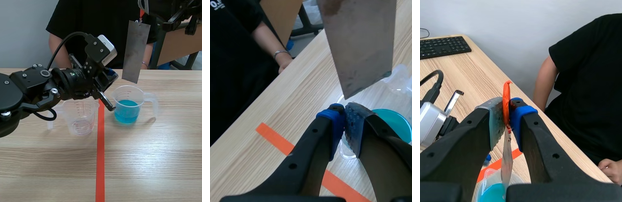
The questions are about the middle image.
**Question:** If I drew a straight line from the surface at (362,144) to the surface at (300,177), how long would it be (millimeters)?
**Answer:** 52 millimeters

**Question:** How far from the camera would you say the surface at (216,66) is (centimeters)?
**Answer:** 51.0 centimeters

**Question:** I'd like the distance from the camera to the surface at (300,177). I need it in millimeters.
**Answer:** 63 millimeters

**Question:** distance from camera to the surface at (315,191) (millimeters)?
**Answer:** 80 millimeters

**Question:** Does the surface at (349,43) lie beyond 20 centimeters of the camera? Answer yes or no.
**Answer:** no

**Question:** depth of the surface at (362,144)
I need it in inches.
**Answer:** 4.0 inches

